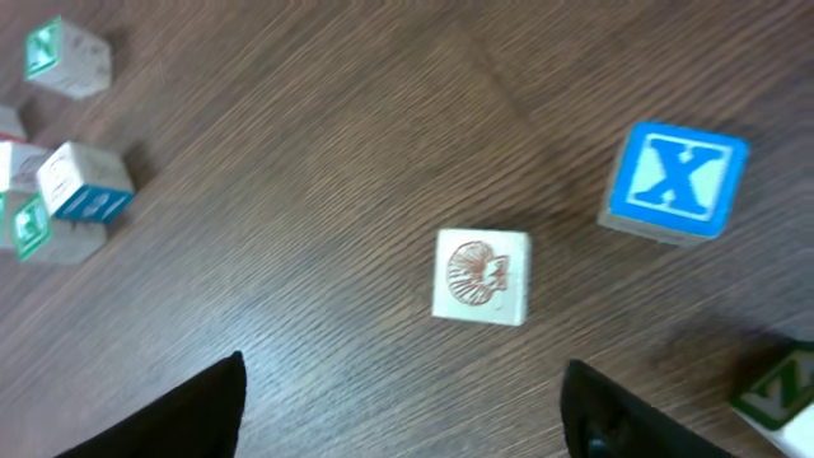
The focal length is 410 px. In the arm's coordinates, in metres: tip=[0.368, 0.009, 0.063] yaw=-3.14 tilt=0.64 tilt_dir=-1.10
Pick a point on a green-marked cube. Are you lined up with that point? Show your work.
Green-marked cube: at (779, 384)
Where the gripper would land if it went straight down: (463, 339)
Gap right in the image ≈ 0.095 m
Gap up in the image ≈ -0.007 m
Image right, in the arm's axes = (cos(yaw), sin(yaw)) = (cos(-3.14), sin(-3.14)) = (-1.000, -0.002)
Image up, in the arm's axes = (-sin(yaw), cos(yaw)) = (0.002, -1.000)
Move = gap right × image right + gap up × image up = 0.095 × (-1.000, -0.002) + (-0.007) × (0.002, -1.000) = (-0.095, 0.007) m
Goal = tip + move = (0.368, 0.009) + (-0.095, 0.007) = (0.273, 0.016) m
Length of the move = √((-0.095)² + 0.007²) = 0.095 m
Lined up (within 0.02 m)? 0.095 ≥ 0.02, so no
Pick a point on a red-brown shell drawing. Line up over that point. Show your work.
Red-brown shell drawing: at (481, 276)
Where the gripper would land if it went straight down: (463, 339)
Gap right in the image ≈ 0.012 m
Gap up in the image ≈ 0.024 m
Image right, in the arm's axes = (cos(yaw), sin(yaw)) = (cos(-3.14), sin(-3.14)) = (-1.000, -0.002)
Image up, in the arm's axes = (-sin(yaw), cos(yaw)) = (0.002, -1.000)
Move = gap right × image right + gap up × image up = 0.012 × (-1.000, -0.002) + 0.024 × (0.002, -1.000) = (-0.012, -0.024) m
Goal = tip + move = (0.368, 0.009) + (-0.012, -0.024) = (0.356, -0.015) m
Length of the move = √((-0.012)² + (-0.024)²) = 0.027 m
Lined up before the move (within 0.02 m)? 0.027 ≥ 0.02, so no
